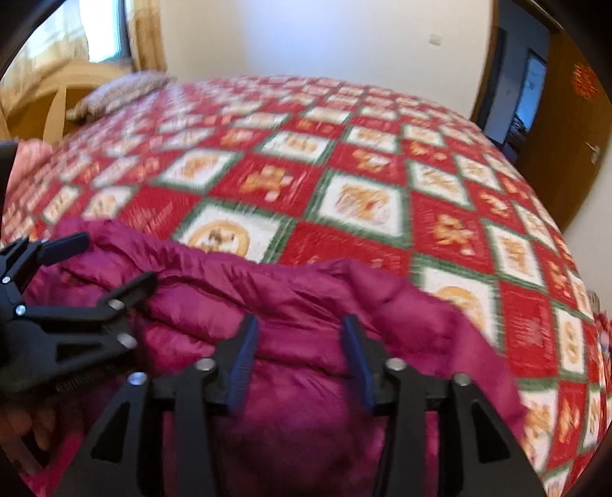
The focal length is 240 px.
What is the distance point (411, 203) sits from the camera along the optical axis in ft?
0.716

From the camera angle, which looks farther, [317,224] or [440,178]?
[440,178]

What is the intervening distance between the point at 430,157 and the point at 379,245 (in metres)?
0.241

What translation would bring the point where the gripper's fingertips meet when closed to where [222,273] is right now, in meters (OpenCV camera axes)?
(-0.048, -0.029, 0.008)

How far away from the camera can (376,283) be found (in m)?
0.132

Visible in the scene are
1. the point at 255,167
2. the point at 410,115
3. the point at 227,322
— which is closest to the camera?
the point at 227,322

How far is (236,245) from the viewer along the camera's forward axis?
0.177 metres

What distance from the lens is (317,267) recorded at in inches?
5.87

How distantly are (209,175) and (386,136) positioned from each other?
0.960ft

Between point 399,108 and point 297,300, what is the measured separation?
2.131 ft

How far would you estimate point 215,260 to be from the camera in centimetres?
14.2

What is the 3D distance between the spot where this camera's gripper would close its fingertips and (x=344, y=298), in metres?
0.029

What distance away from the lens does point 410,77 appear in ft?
3.968

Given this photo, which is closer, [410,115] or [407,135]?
[407,135]

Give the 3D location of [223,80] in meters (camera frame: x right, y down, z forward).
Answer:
(-0.359, -0.857, 0.825)

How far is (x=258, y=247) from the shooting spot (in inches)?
6.95

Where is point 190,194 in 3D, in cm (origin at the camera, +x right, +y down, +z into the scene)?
(-11.0, -6.7, 21.4)

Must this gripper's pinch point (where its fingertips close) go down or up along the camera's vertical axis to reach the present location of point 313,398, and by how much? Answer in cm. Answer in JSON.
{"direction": "down", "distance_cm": 2.7}

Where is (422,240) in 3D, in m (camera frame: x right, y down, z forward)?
(0.110, -0.018, 0.186)

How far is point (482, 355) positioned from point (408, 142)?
0.359m

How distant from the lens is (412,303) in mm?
122

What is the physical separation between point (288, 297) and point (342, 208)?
113mm

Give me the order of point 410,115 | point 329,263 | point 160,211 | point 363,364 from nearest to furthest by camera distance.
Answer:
point 363,364
point 329,263
point 160,211
point 410,115

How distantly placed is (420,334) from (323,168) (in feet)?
0.672

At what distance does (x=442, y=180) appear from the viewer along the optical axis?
258mm

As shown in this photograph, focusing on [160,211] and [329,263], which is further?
[160,211]

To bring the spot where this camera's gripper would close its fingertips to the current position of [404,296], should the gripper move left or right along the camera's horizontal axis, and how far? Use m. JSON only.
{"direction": "right", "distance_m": 0.060}
